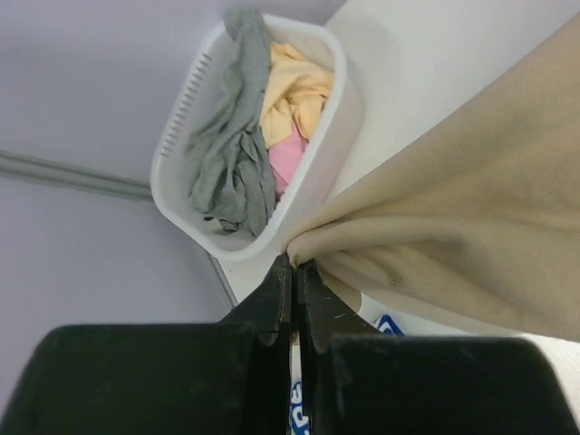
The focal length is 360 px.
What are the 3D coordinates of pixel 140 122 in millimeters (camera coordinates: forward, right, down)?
(630, -277, -171)

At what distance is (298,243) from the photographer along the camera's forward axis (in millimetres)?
137

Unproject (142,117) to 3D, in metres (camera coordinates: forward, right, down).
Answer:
(0.624, -0.270, -0.179)

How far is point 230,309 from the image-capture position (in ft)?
2.267

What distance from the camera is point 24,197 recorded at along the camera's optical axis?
54.1cm

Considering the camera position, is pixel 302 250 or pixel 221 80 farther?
pixel 221 80

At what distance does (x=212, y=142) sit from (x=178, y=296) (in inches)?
11.29

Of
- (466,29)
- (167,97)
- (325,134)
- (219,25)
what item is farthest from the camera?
(167,97)

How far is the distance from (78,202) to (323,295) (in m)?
0.646

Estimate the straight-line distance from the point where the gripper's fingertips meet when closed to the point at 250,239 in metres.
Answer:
0.452

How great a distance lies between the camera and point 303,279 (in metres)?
0.112

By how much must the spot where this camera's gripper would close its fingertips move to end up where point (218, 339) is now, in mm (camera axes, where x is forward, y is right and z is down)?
(-116, -8, -8)

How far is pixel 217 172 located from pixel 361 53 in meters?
0.311

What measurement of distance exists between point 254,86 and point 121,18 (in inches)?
7.95

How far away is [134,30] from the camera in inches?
19.70

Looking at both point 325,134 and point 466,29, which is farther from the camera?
point 466,29

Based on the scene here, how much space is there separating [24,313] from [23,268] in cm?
6.6

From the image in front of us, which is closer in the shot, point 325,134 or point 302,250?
point 302,250

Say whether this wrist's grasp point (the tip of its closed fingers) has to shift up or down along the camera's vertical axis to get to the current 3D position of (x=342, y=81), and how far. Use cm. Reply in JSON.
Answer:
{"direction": "up", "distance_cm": 18.8}

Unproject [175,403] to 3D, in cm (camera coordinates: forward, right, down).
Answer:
(3.0, -1.0, 1.6)

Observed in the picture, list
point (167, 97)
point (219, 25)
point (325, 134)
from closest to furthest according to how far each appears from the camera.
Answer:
point (325, 134)
point (219, 25)
point (167, 97)

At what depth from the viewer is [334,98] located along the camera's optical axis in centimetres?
43.7

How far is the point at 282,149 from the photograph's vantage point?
21.27 inches

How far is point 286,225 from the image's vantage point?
48.5cm

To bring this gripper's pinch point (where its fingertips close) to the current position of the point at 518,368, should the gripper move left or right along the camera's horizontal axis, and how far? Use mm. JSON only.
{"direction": "right", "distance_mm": 19}

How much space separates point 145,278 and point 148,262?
3.9 centimetres

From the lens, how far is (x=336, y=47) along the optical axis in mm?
444
